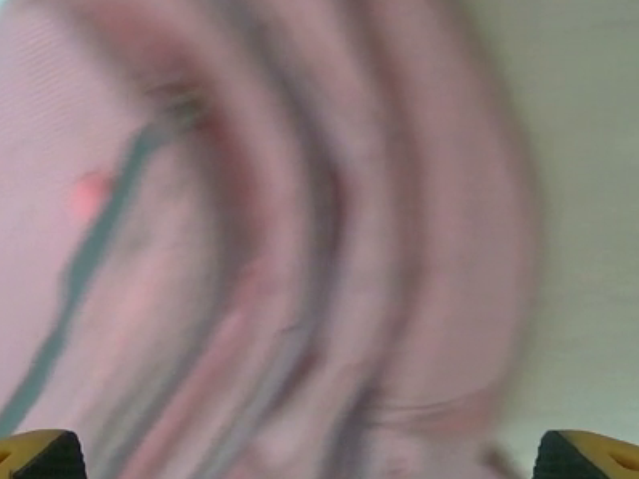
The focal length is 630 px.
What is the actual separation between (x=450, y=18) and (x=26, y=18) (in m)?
0.149

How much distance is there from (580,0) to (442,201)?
3.11 inches

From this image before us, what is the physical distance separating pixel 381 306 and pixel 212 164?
2.63 inches

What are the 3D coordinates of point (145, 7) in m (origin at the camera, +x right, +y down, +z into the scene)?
(-0.059, -0.078, 0.210)

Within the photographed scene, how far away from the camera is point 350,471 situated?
0.198m

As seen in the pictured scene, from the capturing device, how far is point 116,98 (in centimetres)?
20.5

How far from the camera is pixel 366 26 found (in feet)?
0.651

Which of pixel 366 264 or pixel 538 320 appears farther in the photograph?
pixel 538 320

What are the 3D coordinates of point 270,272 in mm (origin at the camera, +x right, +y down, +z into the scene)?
(-15, 10, 195)

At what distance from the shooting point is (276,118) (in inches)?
7.77

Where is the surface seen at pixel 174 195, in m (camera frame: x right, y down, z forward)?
(-0.045, -0.014, 0.194)

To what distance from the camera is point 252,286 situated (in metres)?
0.196

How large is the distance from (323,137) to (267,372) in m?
0.077

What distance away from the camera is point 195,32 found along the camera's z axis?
205 millimetres

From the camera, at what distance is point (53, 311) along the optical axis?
248 mm

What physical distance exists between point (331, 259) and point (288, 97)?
0.053m

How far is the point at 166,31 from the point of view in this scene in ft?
0.676

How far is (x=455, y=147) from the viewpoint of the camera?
7.94 inches

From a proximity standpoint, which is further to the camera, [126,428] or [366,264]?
[126,428]

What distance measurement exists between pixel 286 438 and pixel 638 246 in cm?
13.1
